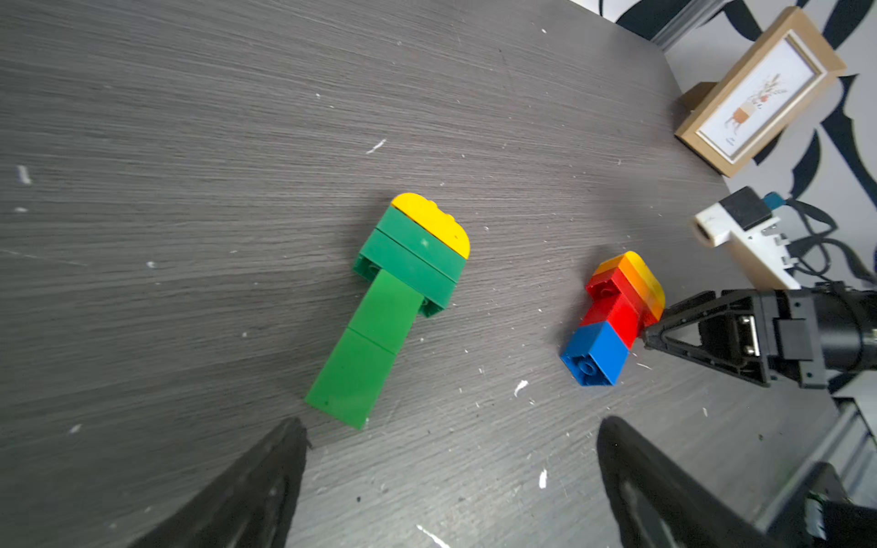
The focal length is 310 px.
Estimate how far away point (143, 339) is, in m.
0.152
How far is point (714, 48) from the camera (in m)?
0.636
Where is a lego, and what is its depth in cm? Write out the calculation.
Position in the image: (595, 355)
Endpoints: (572, 373), (620, 338)
Size in the image = √((620 − 572)² + (373 − 338)²) = 59 px
Real size ≈ 4.9 cm
Distance from the camera = focal length × real size / size in the image = 310 × 4.9 / 59 = 25.7 cm
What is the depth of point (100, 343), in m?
0.145
